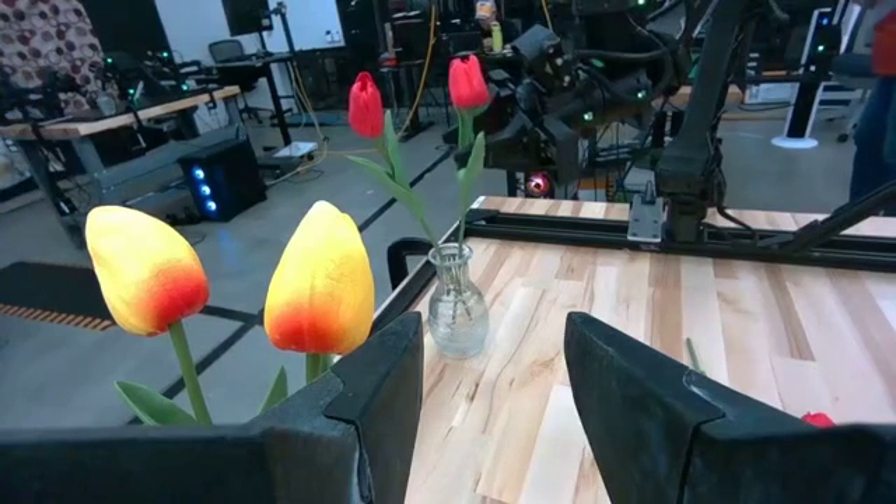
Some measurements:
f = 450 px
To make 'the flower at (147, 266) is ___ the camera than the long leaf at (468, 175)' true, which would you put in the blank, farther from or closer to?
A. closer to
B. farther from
A

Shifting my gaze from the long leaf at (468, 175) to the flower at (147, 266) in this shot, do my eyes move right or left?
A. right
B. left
B

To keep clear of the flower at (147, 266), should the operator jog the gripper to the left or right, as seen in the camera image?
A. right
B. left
A

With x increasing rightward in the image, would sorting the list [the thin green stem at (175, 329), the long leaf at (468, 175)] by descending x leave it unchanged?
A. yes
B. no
B

